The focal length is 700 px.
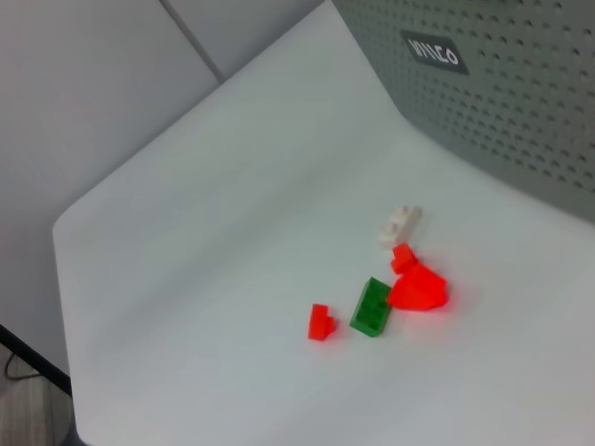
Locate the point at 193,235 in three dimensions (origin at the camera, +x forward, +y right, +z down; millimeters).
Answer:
(604, -89, 11)

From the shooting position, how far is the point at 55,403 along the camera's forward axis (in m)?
1.997

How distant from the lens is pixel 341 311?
16.93 inches

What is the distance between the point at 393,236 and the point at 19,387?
80.17 inches

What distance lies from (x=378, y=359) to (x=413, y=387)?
0.105 ft

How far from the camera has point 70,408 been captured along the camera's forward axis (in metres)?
1.935

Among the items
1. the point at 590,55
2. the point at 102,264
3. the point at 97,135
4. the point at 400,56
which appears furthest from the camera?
the point at 97,135

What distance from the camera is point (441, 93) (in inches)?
15.81

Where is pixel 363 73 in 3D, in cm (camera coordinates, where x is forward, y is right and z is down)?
(63.5, 5.9, -13.3)

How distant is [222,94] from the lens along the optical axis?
794 millimetres

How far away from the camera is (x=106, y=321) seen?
0.584 m

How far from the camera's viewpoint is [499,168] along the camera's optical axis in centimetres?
40.5

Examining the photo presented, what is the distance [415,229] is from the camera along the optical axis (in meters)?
0.445

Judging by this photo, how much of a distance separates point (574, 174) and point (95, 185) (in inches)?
23.88

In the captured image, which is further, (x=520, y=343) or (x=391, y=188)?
(x=391, y=188)

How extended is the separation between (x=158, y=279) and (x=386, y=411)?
28.3 cm

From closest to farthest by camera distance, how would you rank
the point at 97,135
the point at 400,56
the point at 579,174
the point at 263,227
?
the point at 579,174 → the point at 400,56 → the point at 263,227 → the point at 97,135

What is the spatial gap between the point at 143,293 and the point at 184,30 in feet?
1.107

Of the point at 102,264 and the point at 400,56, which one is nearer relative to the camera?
the point at 400,56

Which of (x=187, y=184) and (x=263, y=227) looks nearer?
(x=263, y=227)

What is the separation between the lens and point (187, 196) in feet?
2.167

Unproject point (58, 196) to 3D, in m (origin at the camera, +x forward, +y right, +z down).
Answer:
(0.807, -0.271, -0.029)

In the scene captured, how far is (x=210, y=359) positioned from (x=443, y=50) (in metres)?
0.248
